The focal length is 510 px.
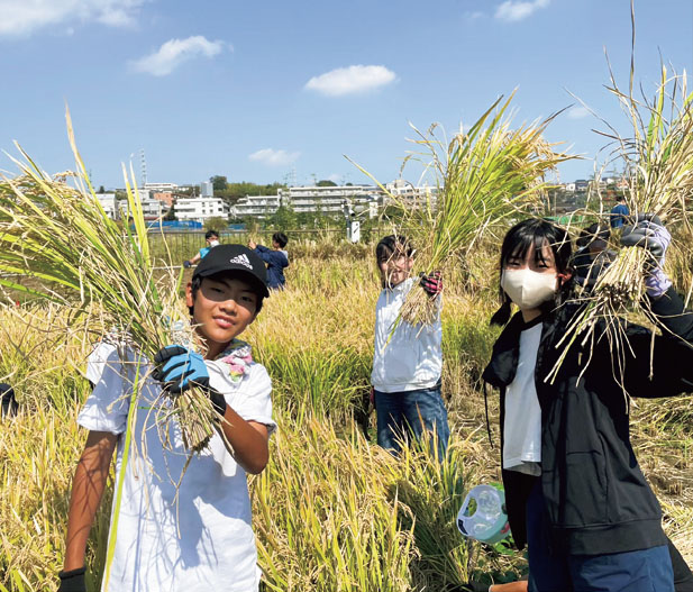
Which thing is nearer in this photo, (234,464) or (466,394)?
(234,464)

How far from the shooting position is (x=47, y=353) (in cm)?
391

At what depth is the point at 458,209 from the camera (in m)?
2.60

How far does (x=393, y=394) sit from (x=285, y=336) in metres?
1.62

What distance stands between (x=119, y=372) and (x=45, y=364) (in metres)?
3.04

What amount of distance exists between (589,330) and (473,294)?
190 inches

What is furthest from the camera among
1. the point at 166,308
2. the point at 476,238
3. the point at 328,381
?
the point at 328,381

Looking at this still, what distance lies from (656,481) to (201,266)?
307 centimetres

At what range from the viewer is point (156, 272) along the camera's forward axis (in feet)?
4.63

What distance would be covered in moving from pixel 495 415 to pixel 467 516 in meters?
2.19

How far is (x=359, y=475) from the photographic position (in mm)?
2066

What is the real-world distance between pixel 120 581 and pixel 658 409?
3.89m

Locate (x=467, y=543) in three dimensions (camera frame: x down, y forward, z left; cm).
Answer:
(104, 214, -51)

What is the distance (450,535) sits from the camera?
217 cm

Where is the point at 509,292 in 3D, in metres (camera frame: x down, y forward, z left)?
(-0.01, 1.60, -0.51)

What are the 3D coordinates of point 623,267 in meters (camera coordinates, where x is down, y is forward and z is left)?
(-0.07, 1.27, -0.69)

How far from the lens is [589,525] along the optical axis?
1.31 m

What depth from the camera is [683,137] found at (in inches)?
57.0

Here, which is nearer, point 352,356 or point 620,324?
point 620,324

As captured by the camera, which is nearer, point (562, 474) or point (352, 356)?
point (562, 474)

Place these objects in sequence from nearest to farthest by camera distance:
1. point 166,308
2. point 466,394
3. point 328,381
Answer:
point 166,308, point 328,381, point 466,394

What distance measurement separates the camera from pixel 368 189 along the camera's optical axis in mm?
3123

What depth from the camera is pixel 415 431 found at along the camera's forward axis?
283 cm
